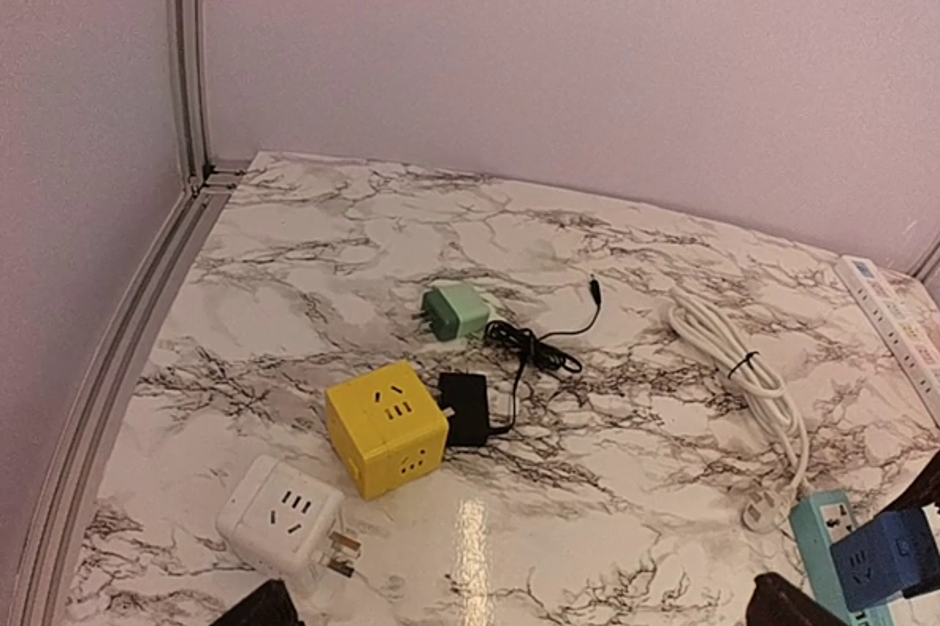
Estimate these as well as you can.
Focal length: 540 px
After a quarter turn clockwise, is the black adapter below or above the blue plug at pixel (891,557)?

above

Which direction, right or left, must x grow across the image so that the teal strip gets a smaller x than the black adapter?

left

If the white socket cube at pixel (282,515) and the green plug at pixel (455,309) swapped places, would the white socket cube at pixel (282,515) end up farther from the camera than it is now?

yes

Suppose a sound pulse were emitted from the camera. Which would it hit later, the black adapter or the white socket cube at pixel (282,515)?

the black adapter

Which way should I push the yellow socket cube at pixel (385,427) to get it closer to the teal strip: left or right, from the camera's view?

right

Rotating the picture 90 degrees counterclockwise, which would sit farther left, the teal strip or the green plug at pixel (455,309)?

the green plug

